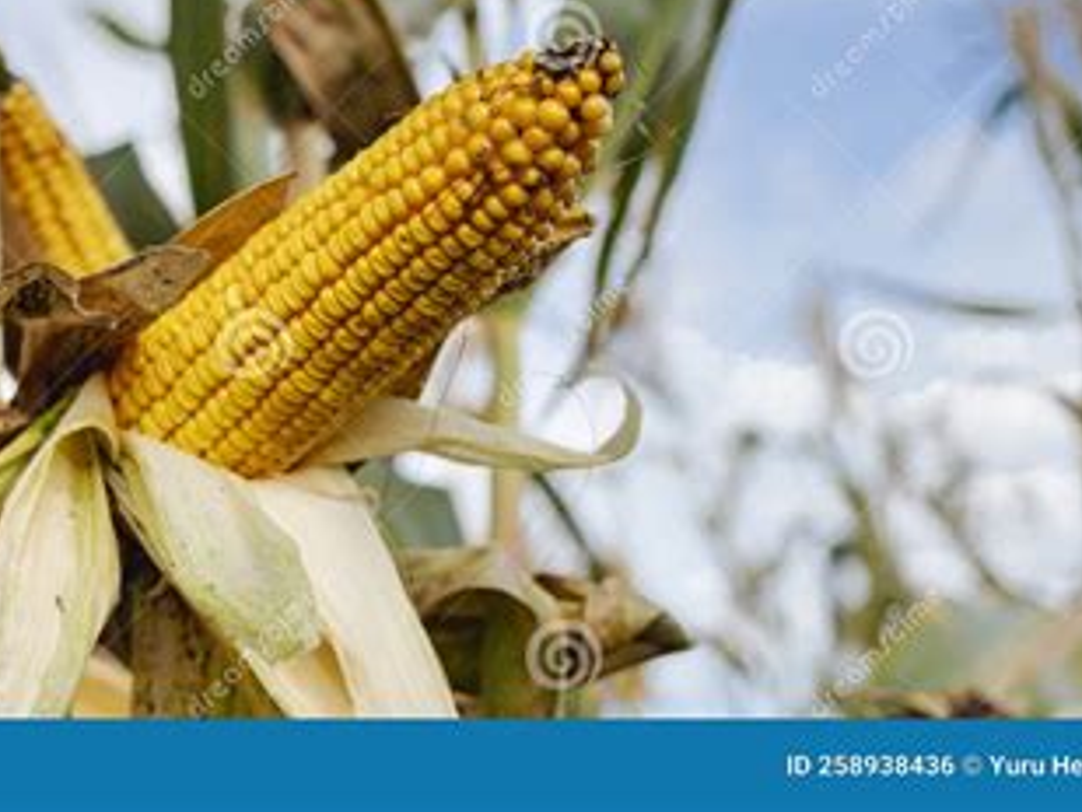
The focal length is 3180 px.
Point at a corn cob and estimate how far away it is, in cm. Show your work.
Pixel: (337, 257)
Edges: (113, 369), (604, 131)
Size in the image = sqrt((604 - 113)^2 + (369 - 131)^2) = 546 px
True size: about 14.4 cm
Distance from the camera = focal length * true size / size in the image = 3180 * 14.4 / 546 = 83.9 cm
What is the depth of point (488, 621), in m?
0.980
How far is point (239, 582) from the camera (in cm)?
83.7
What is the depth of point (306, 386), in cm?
86.1
